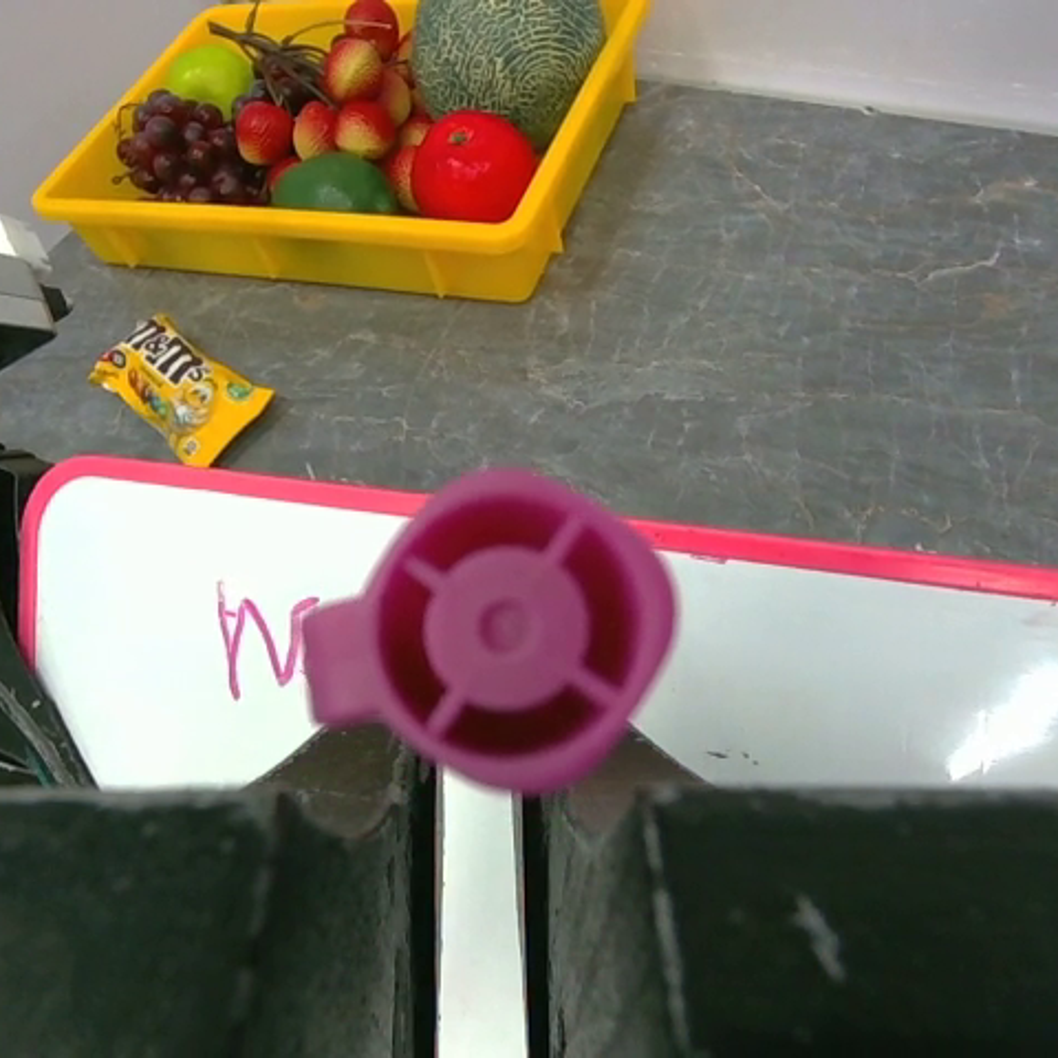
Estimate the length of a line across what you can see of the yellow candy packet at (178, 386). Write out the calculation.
Actual size ≈ 5.4 cm
Endpoints: (147, 423), (207, 355)
Apparent size = √((207 - 147)² + (423 - 355)²) = 91 px
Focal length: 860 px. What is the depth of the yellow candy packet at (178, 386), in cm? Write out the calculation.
Depth = focal length × actual size / apparent size = 860 × 5.4 / 91 = 51.0 cm
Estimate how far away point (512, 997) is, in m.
0.204
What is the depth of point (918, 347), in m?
0.421
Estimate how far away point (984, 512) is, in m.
0.367
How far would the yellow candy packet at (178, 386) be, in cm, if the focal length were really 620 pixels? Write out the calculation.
Depth = focal length × actual size / apparent size = 620 × 5.4 / 91 = 36.8 cm
